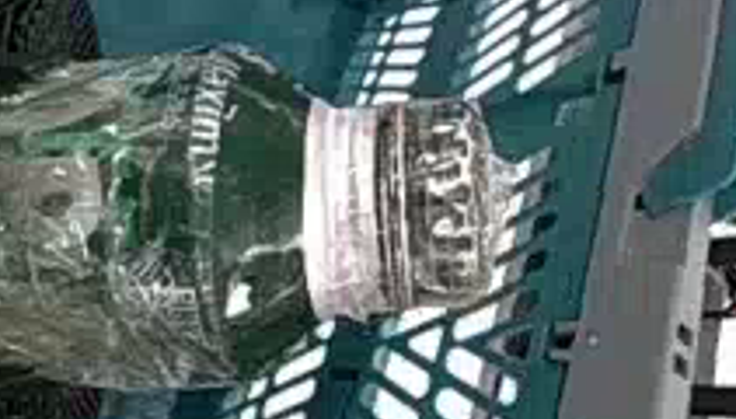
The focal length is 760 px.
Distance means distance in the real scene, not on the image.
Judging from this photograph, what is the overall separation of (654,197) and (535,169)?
0.05 m

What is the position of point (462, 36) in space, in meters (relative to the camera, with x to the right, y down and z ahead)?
(0.041, -0.075, 0.329)

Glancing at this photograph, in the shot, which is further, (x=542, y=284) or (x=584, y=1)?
(x=584, y=1)

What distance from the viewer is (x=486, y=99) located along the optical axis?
0.963 feet

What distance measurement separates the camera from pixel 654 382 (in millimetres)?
182

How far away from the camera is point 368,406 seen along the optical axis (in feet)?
0.86

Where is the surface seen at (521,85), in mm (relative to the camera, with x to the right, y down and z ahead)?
(57, -46, 283)

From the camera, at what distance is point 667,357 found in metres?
0.18

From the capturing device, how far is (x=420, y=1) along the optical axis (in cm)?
38.2

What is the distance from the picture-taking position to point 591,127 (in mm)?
243

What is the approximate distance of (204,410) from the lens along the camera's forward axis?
35.1 centimetres

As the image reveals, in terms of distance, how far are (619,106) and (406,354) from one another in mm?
108

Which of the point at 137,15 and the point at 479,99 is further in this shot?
the point at 137,15

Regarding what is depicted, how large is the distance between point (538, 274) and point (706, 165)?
57 millimetres

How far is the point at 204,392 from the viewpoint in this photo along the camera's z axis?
0.35m

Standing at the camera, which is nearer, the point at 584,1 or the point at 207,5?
the point at 584,1

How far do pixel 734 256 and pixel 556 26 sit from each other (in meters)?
1.43
